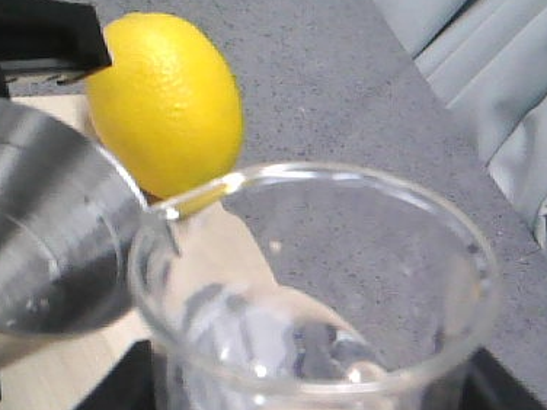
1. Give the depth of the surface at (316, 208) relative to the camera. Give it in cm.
It's 12.5 centimetres away.
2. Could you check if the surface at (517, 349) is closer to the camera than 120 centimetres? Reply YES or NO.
YES
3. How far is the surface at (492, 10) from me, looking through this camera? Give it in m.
Its depth is about 0.583 metres.
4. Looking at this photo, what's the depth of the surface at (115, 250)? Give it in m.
Estimated at 0.147 metres.
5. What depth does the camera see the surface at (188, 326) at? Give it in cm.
Somewhere near 12.5 centimetres.
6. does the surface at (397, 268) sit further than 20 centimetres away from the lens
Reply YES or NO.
NO
